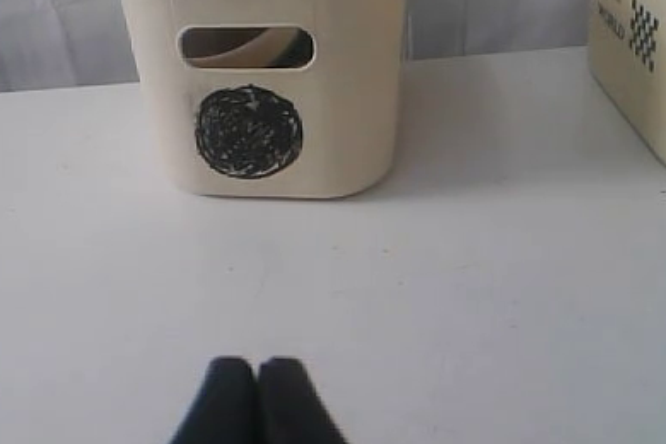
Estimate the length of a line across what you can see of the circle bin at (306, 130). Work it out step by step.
Actual size ≈ 15.7 cm
Edge pixels: (132, 42), (402, 42)
Apparent size = 402 − 132 = 270 px
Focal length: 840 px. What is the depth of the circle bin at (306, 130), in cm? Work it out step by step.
Distance from the camera = focal length × actual size ÷ apparent size = 840 × 15.7 ÷ 270 = 48.8 cm
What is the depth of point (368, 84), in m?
0.481
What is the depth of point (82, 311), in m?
0.449
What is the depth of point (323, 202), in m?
0.526
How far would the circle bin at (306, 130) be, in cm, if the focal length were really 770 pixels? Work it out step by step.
Distance from the camera = focal length × actual size ÷ apparent size = 770 × 15.7 ÷ 270 = 44.8 cm
